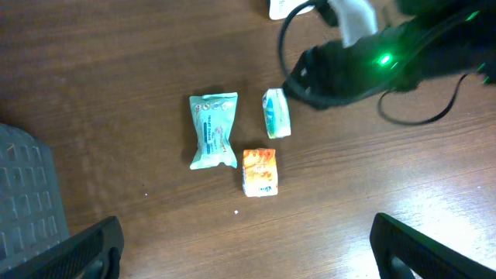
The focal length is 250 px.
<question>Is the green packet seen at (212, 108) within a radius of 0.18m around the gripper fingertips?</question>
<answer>no</answer>
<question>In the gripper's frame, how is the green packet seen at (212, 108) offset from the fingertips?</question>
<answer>left: 5.7cm; down: 5.6cm; forward: 30.4cm</answer>
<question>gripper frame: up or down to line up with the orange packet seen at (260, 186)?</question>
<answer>down</answer>
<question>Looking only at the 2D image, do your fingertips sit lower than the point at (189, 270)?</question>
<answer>no</answer>
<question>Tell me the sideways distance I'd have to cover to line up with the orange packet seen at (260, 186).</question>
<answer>right: 1.8cm</answer>
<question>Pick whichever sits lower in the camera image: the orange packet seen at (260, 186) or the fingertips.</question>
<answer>the fingertips</answer>
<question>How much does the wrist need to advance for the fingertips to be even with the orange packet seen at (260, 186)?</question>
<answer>25.8cm</answer>
